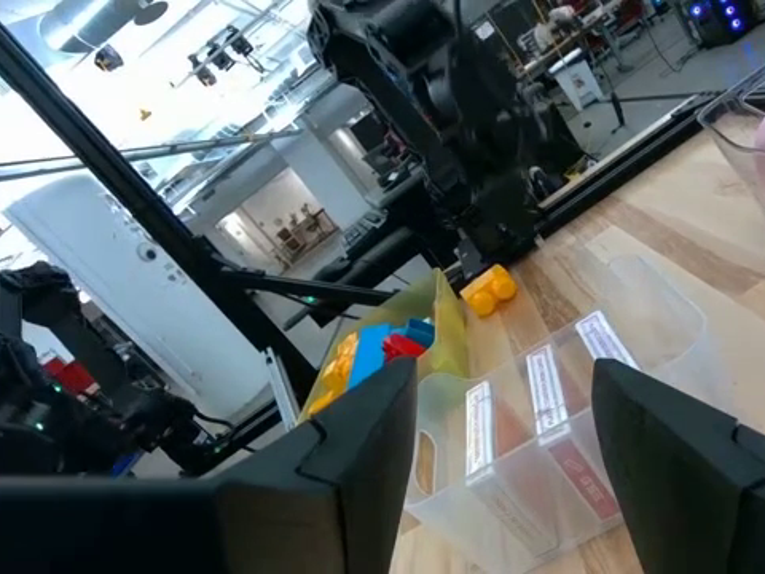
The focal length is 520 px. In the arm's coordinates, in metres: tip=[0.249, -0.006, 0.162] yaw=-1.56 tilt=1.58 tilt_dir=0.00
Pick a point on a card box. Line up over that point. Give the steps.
Card box: pixel (545, 439)
Going straight down, the gripper lands: below the image
Offset right in the image ≈ -0.033 m
Offset up in the image ≈ 0.125 m
Image right, in the arm's axes = (cos(yaw), sin(yaw)) = (cos(-1.56), sin(-1.56)) = (0.011, -1.000)
Image up, in the arm's axes = (-sin(yaw), cos(yaw)) = (1.000, 0.011)
Move = offset right · image right + offset up · image up = -0.033 · (0.011, -1.000) + 0.125 · (1.000, 0.011) = (0.125, 0.034) m
New position = tip + move = (0.249, -0.006) + (0.125, 0.034) = (0.374, 0.028) m
Length of the move = √(0.125² + 0.034²) = 0.130 m
Lined up to begin with (within 0.02 m)? 0.130 ≥ 0.02, so no
